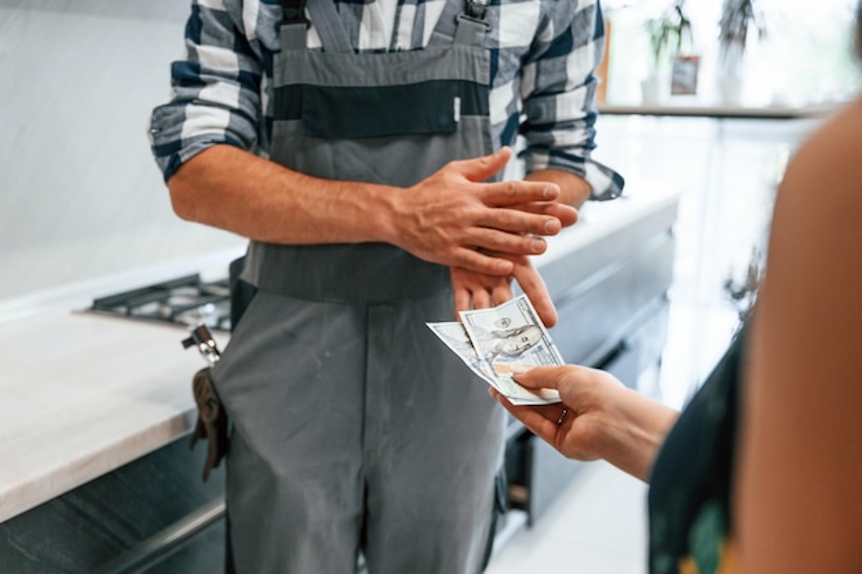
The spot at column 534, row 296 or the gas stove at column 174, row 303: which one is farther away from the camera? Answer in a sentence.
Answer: Ranking the spot at column 534, row 296 and the gas stove at column 174, row 303 by depth, the farther comes out as the gas stove at column 174, row 303.
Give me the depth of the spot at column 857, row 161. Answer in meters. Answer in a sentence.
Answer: From the lens, the spot at column 857, row 161 is about 0.85 m away.
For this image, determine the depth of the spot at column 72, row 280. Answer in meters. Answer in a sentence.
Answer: The spot at column 72, row 280 lies at roughly 2.09 m from the camera.
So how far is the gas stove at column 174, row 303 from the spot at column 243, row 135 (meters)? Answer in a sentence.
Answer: Between the gas stove at column 174, row 303 and the spot at column 243, row 135, the distance is 0.52 m.
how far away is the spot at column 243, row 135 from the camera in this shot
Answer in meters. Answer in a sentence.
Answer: The distance from the camera to the spot at column 243, row 135 is 1.57 m.
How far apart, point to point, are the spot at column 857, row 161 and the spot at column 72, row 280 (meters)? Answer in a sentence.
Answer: A string stretched from the spot at column 857, row 161 to the spot at column 72, row 280 would measure 1.47 m.
